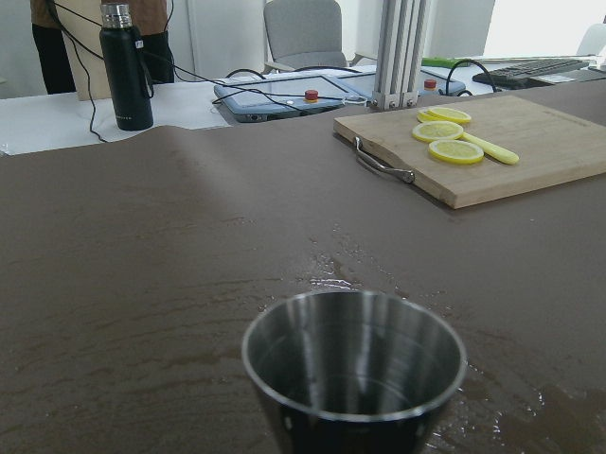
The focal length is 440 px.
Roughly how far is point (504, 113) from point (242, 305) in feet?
1.651

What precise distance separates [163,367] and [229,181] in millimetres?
244

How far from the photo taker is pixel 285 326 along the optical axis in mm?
197

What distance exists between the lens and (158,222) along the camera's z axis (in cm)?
38.8

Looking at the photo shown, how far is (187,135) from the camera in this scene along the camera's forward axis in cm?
55.9

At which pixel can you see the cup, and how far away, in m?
(355, 370), 0.201 m

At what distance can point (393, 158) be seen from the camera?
0.488 m

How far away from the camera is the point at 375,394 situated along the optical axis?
0.654 ft

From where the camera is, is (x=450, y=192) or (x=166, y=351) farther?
(x=450, y=192)

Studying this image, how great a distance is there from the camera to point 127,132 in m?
0.874

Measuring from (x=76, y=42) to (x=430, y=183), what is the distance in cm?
91.0

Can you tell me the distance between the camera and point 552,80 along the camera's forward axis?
40.29 inches

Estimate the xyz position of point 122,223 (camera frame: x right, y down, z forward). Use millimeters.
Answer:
(-158, -5, 386)

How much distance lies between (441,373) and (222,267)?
0.199 meters

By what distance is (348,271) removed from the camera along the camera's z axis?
33.4 centimetres

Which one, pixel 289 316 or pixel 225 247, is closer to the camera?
pixel 289 316

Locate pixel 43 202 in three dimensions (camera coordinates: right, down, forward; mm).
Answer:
(-245, -25, 414)

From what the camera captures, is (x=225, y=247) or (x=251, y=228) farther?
(x=251, y=228)
